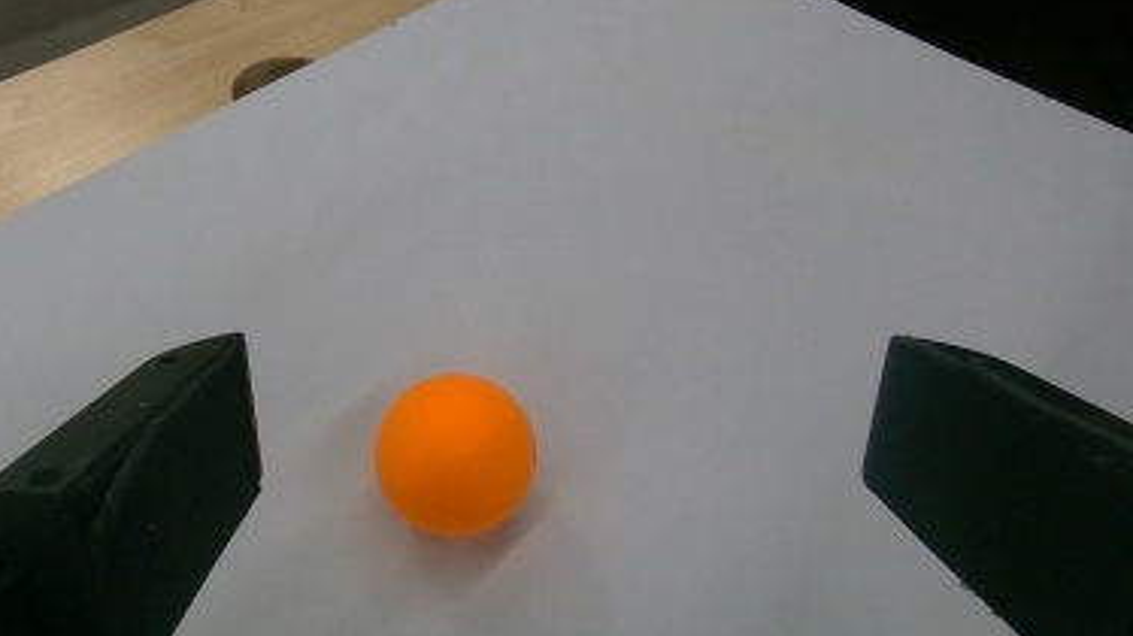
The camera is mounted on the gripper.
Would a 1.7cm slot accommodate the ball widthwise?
No
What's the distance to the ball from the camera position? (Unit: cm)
15.2
